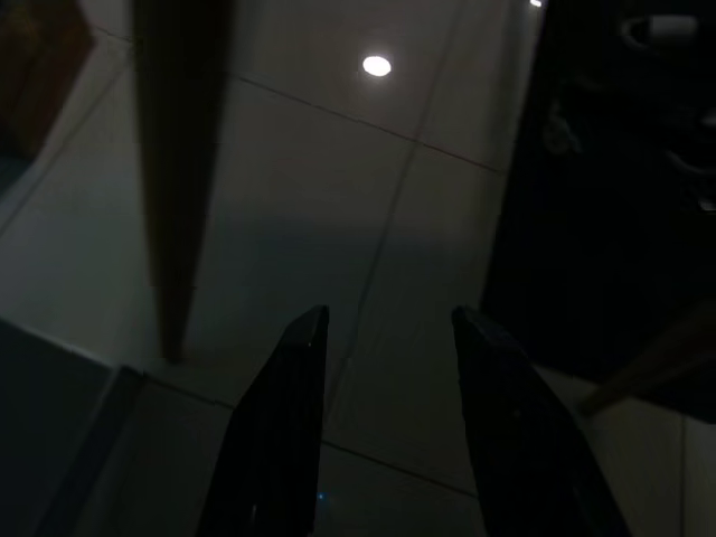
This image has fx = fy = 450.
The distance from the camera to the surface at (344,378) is 0.740 meters.
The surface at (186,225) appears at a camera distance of 0.358 meters.
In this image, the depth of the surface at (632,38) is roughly 1.061 meters.
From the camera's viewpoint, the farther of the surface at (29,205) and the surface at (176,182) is the surface at (29,205).
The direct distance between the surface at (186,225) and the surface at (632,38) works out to 1.173 meters.
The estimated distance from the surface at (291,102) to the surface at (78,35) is 0.402 meters.
